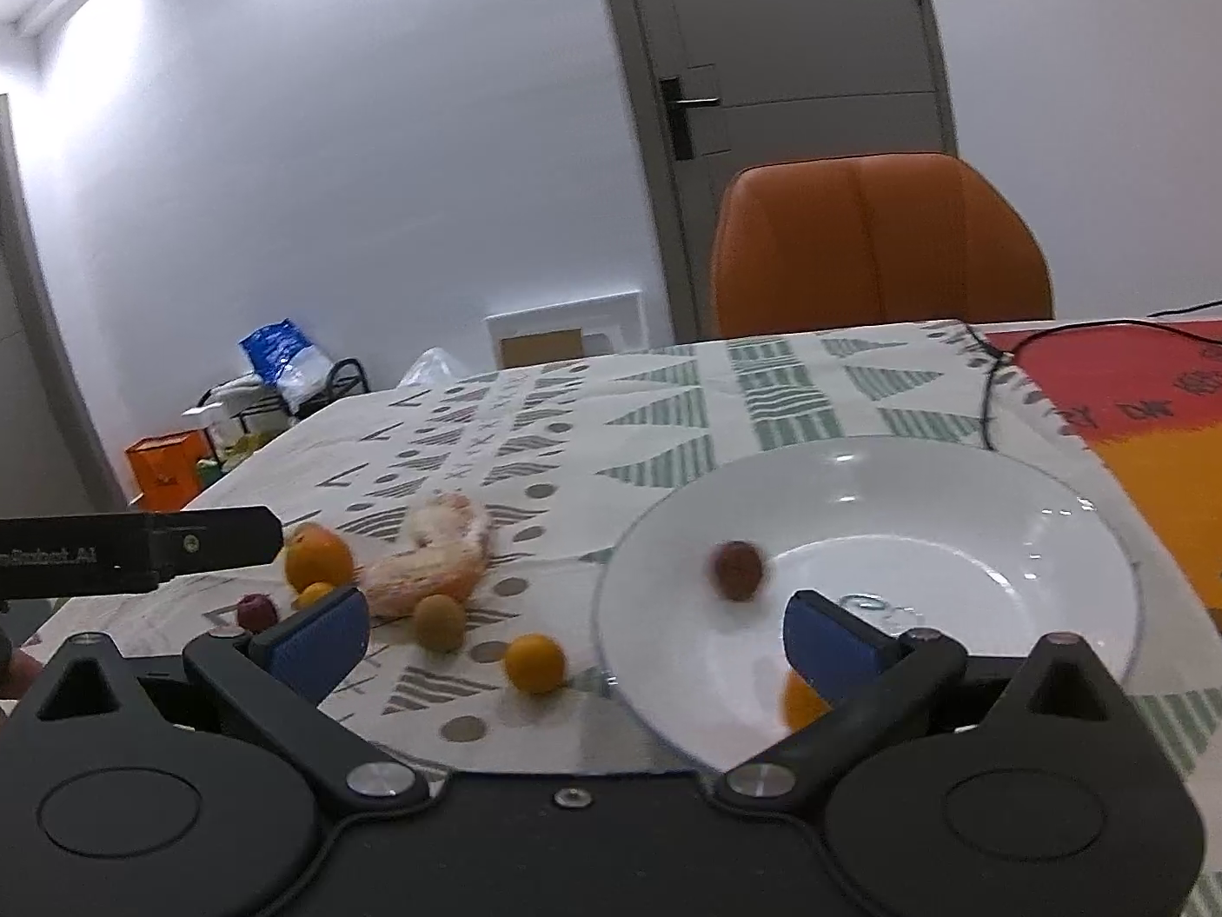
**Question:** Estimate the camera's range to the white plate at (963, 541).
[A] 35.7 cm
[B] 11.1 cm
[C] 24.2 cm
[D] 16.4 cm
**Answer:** C

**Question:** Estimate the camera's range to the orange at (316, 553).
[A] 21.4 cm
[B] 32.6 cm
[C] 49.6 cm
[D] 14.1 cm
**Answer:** B

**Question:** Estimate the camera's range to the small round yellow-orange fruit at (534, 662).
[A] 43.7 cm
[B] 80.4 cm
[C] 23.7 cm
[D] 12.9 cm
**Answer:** C

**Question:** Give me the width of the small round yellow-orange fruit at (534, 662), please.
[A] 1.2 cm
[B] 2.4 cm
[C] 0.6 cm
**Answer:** B

